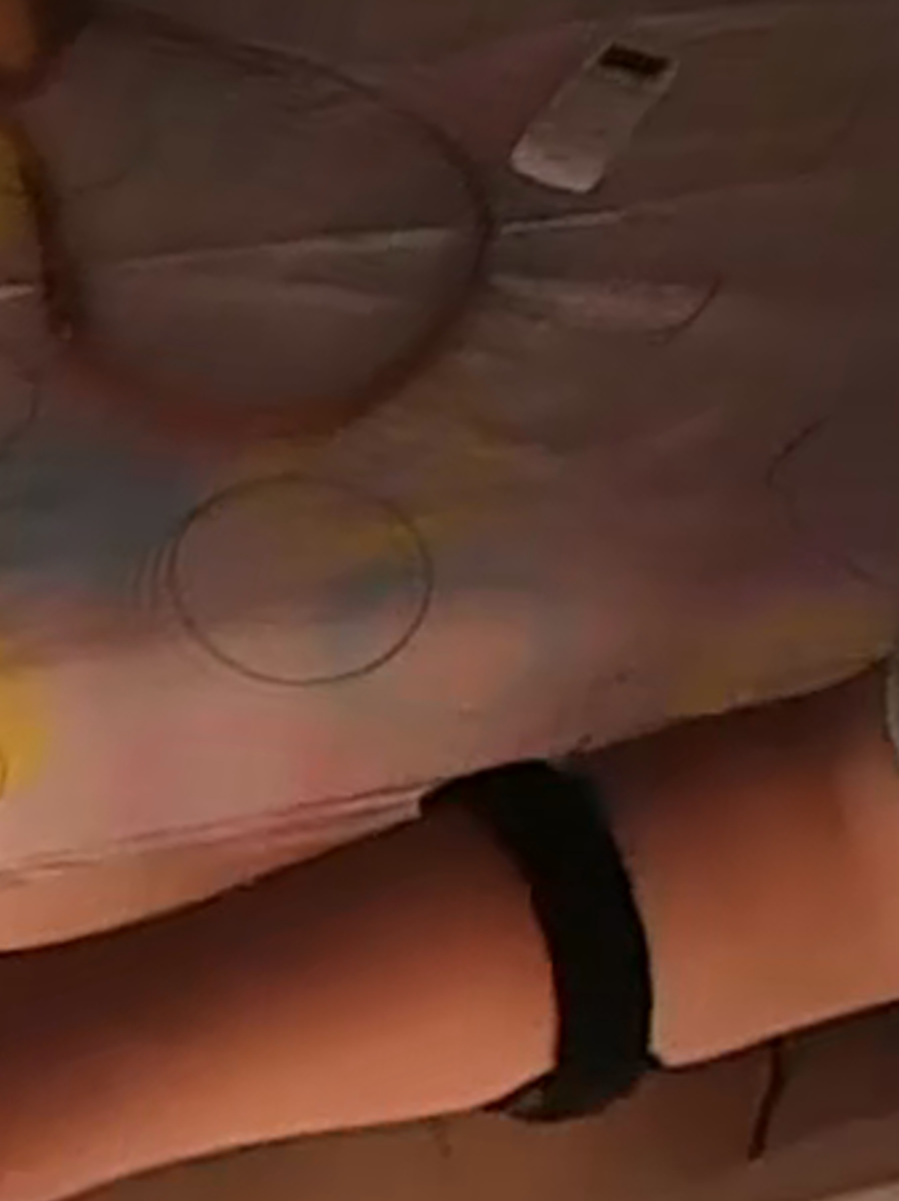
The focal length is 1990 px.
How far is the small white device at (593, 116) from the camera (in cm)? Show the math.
Endpoints: (642, 44), (539, 186)
Actual size ≈ 10.0 cm
Size in the image = √((642 − 539)² + (186 − 44)²) = 175 px
Depth = focal length × actual size / size in the image = 1990 × 10.0 / 175 = 113.7 cm
